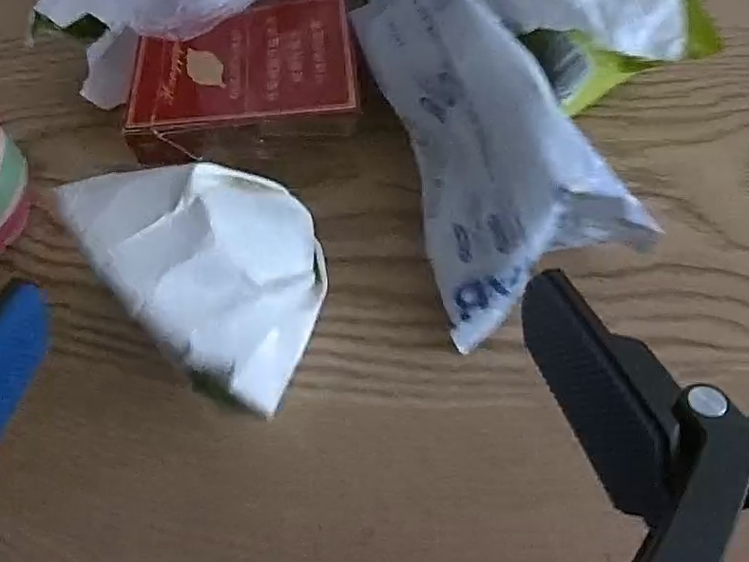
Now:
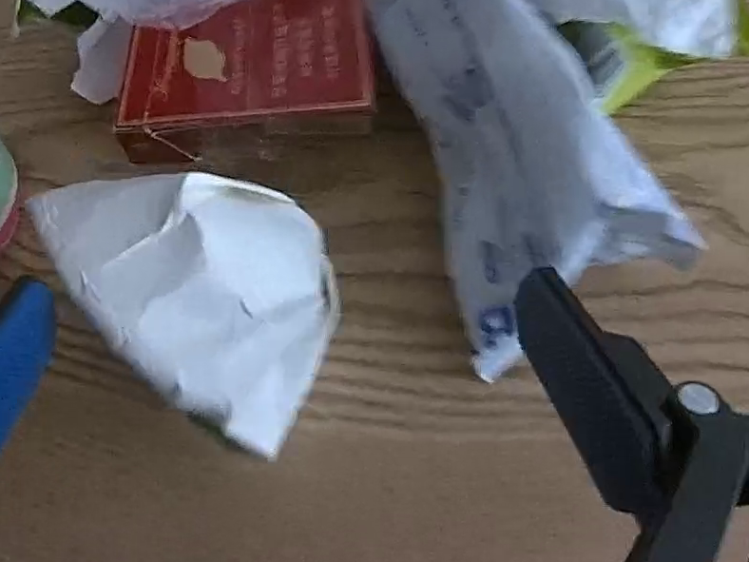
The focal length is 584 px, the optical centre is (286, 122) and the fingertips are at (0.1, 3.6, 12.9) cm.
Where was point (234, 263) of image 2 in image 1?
[238, 241]
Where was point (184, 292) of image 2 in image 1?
[195, 263]
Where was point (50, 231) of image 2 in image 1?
[75, 215]
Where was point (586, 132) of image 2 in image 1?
[547, 128]
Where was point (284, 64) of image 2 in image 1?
[277, 71]
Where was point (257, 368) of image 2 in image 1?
[259, 331]
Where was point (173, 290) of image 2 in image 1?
[185, 262]
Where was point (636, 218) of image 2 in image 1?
[593, 202]
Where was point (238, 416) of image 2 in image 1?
[242, 373]
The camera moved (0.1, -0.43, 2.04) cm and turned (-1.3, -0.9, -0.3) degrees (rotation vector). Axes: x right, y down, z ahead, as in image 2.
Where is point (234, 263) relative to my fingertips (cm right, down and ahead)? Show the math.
Match in image 1: (238, 241)
Lens distortion: small
Without the rotation = (238, 241) rotated by (1.3, 0.9, 0.3) degrees = (247, 227)
Shift in y = 227 - 263 = -36 px
Pixels from centre = 227 - 122 = 105 px
Depth = (focal length * move down - pixels from centre * move ahead) / shift = (584 * (-0.43) - 105 * 2.04) / (-36) = (-251.12 - 214.2) / (-36) = -465.32 / (-36) = 12.9 cm
Right of the camera = (x - centre x) * depth / focal length = (234 - 286) * 12.9 / 584 = -1.1 cm
Down from the camera = (y - centre y) * depth / focal length = (263 - 122) * 12.9 / 584 = 3.1 cm
Offset = (right, down, depth) - fingertips = (-1.1, 3.1, 12.9) - (0.1, 3.6, 12.9) = (-1.2, -0.5, 0.0) cm
Would closing now pinch that exact spot? yes
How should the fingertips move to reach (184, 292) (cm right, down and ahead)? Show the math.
Match in image 1: (195, 263)
Lens distortion: small
Without the rotation = (195, 263) rotated by (1.3, 0.9, 0.3) degrees = (204, 248)
Shift in y = 248 - 292 = -44 px
Pixels from centre = 248 - 122 = 126 px
Depth = (focal length * move down - pixels from centre * move ahead) / shift = (584 * (-0.43) - 126 * 2.04) / (-44) = (-251.12 - 257.04) / (-44) = -508.16 / (-44) = 11.5 cm
Right of the camera ~ -2.1 cm
Down from the camera ~ 3.5 cm
Offset = (right, down, depth) - fingertips = (-2.1, 3.5, 11.5) - (0.1, 3.6, 12.9) = (-2.2, -0.1, -1.4) cm
Would closing now pinch that exact spot? maybe
